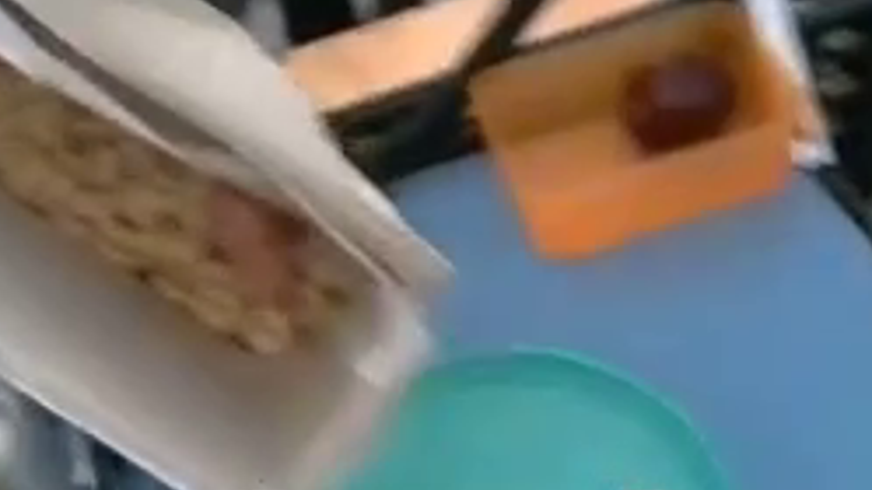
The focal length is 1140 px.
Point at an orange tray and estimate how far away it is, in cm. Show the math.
Location: (604, 194)
Edge pixels: (498, 174), (785, 74)
Size in pixels = √((785 − 498)² + (174 − 74)²) = 304 px
True size ≈ 19.9 cm
Depth = focal length × true size / size in pixels = 1140 × 19.9 / 304 = 74.6 cm
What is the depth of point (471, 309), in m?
0.75
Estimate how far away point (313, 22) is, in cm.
106.9
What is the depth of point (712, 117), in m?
0.77
